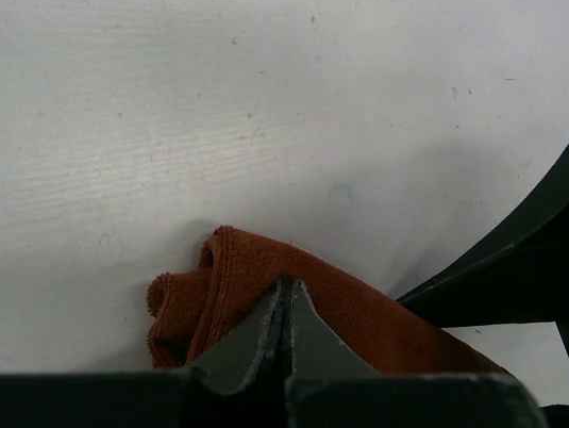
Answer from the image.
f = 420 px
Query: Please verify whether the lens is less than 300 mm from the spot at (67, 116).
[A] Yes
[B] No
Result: A
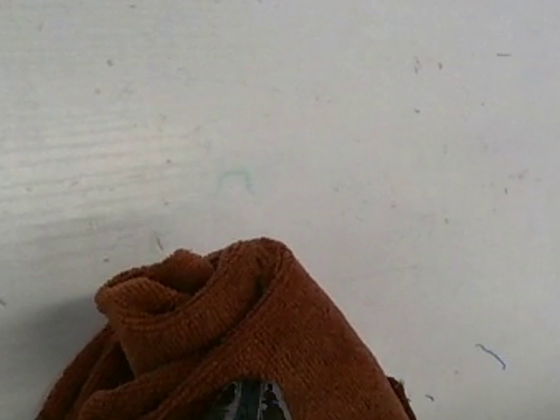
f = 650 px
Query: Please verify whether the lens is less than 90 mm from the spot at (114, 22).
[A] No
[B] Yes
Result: A
